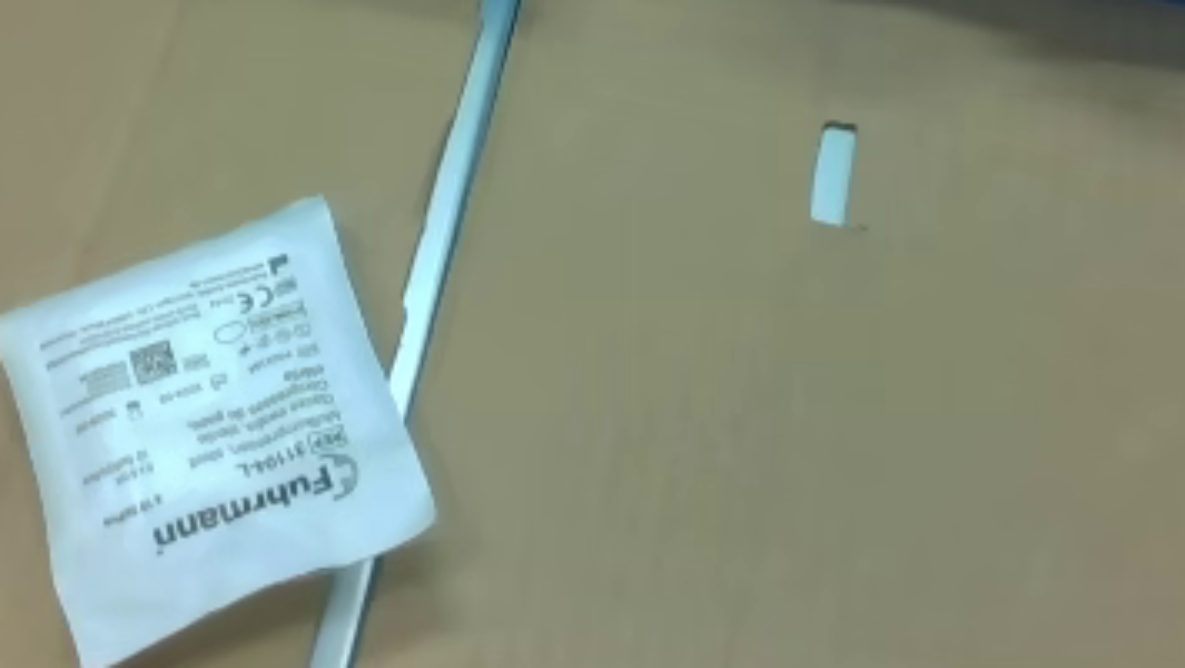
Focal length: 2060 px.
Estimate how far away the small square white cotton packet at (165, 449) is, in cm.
40.3
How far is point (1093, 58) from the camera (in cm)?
48.8
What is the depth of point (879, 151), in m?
0.475
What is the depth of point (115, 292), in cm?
43.0
